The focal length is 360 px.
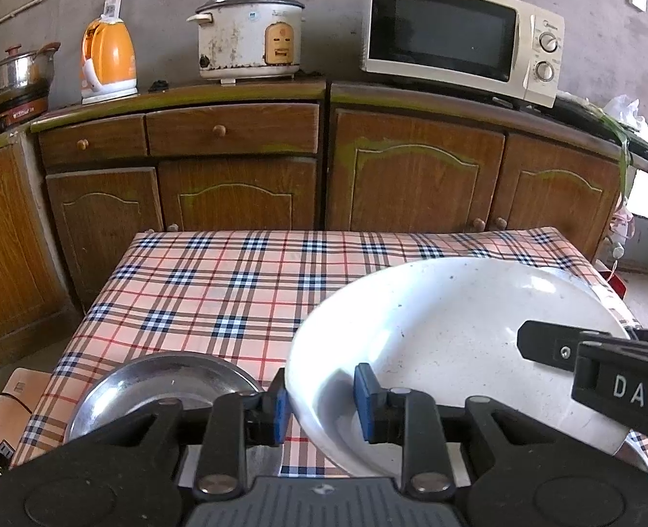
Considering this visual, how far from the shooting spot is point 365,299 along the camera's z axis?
186 mm

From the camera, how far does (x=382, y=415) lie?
0.326 ft

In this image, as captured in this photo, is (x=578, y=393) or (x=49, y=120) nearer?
(x=578, y=393)

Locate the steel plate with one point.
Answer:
(153, 389)

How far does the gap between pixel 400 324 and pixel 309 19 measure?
1117 millimetres

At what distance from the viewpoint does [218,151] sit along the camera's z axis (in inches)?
27.68

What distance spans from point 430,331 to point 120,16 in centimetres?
140.7

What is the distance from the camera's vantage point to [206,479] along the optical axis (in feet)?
0.19

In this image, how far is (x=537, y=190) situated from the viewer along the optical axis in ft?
2.38

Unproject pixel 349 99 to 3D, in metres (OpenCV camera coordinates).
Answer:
(0.049, -0.319, 0.656)

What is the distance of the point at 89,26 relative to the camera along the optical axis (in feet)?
2.03

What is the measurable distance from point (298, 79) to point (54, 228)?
2.583 ft

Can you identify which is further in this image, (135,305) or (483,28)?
(483,28)

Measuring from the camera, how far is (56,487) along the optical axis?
0.04m

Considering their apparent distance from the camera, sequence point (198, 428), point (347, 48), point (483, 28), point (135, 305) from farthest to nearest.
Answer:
point (347, 48) → point (483, 28) → point (135, 305) → point (198, 428)

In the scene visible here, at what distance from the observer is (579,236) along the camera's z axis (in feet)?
2.54

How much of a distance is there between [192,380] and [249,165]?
1.691 feet

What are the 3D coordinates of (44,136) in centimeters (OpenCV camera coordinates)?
(-70.9, -34.3, 68.1)
